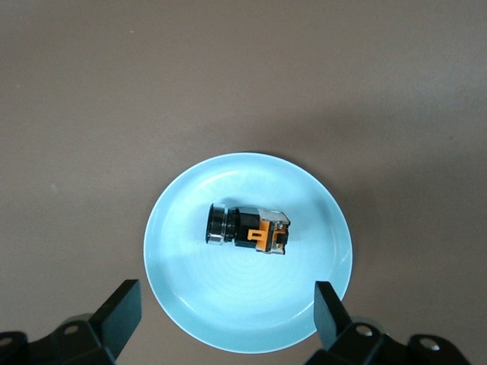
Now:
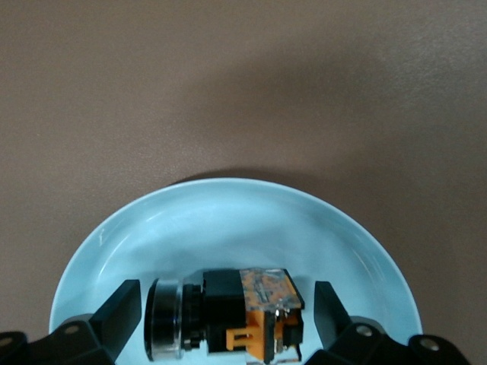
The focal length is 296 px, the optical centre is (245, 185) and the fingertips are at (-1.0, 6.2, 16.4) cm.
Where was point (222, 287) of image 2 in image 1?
[248, 210]
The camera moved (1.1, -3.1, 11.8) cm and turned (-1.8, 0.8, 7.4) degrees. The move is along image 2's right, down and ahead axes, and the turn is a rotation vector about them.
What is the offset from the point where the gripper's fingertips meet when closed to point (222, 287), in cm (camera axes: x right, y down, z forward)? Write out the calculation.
Same point in image 1: (248, 210)
Lens distortion: small
With the camera's turn undone = (248, 210) rotated by (1.8, -0.8, -7.4) degrees = (246, 200)
Parallax in y = 200 - 287 = -87 px
Pixels from centre = 200 - 185 = 15 px
Depth = (focal length × move down - pixels from centre × move ahead) / parallax = (296 × (-3.1) - 15 × 11.8) / (-87) = (-917.6 - 177) / (-87) = -1094.6 / (-87) = 12.6 cm
Right of the camera = (x - centre x) × depth / focal length = (222 - 245) × 12.6 / 296 = -1.0 cm
Down from the camera = (y - centre y) × depth / focal length = (287 - 185) × 12.6 / 296 = 4.3 cm
From the fingertips = (right, down, depth) - fingertips = (-1.0, 4.3, 12.6) - (-1.0, 6.2, 16.4) = (0.0, -1.9, -3.8) cm
Between the fingers? no
